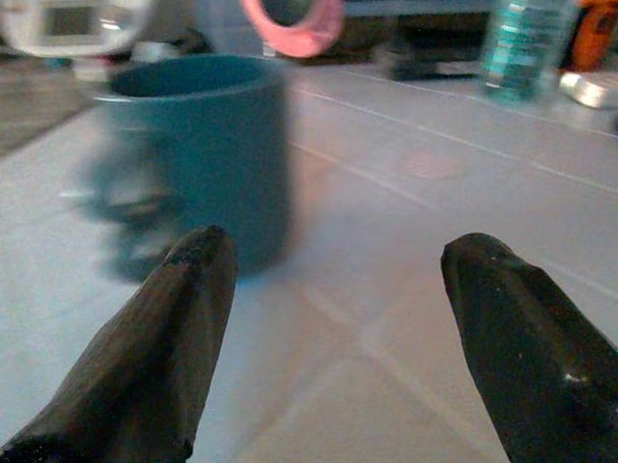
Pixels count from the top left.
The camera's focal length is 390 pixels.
Guess how far the spot at [32, 175] is from the lens. [m] 0.296 metres
How far do you reckon the spot at [32, 175] is from the spot at [511, 110]? [m] 0.414 metres
Say the depth of the spot at [328, 158]. [m] 0.296 metres
How far off is the spot at [493, 49] from the spot at [469, 316]? [m] 0.393 metres
